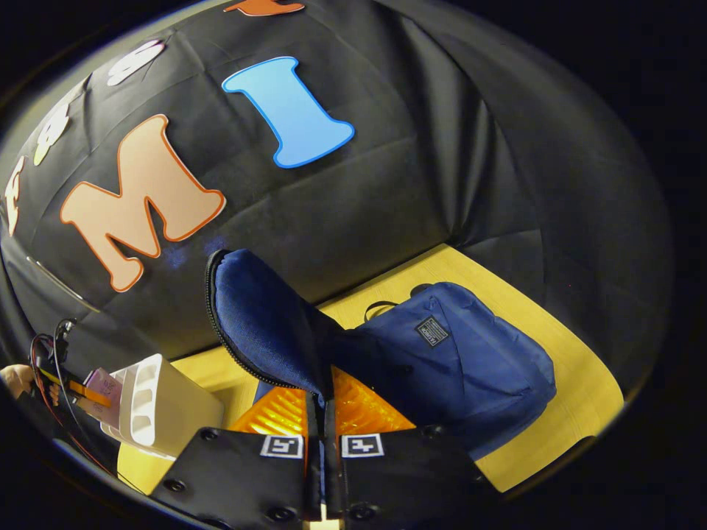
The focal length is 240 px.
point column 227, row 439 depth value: 0.049 metres
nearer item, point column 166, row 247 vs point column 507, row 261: point column 166, row 247
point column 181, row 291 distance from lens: 0.407 metres
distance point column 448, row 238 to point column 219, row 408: 0.684 metres
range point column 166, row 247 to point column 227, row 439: 0.449 metres
